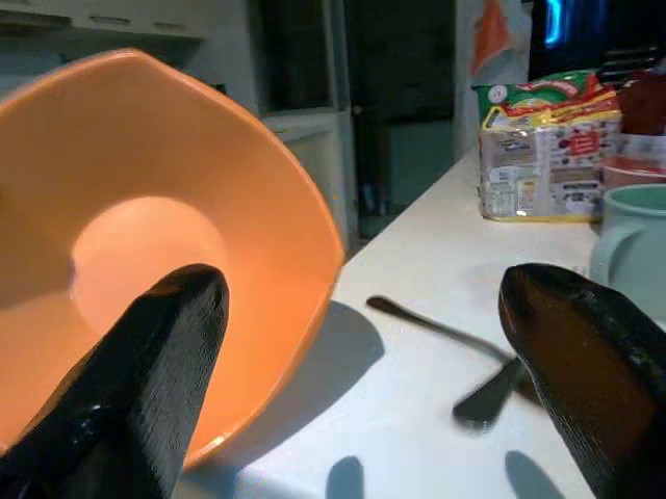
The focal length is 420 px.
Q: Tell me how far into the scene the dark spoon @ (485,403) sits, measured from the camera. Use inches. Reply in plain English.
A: The z-distance from the camera to the dark spoon @ (485,403) is 9.0 inches.
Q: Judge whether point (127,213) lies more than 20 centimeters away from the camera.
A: Yes
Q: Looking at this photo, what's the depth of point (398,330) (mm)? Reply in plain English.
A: In camera coordinates, point (398,330) has a depth of 314 millimeters.
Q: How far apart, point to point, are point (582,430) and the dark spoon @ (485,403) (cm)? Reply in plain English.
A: The segment joining point (582,430) and the dark spoon @ (485,403) has a length of 16.8 centimeters.
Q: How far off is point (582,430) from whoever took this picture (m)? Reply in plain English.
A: The distance from the camera to point (582,430) is 0.075 meters.
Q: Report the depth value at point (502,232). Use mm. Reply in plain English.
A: The estimated depth of point (502,232) from the camera is 487 millimeters.
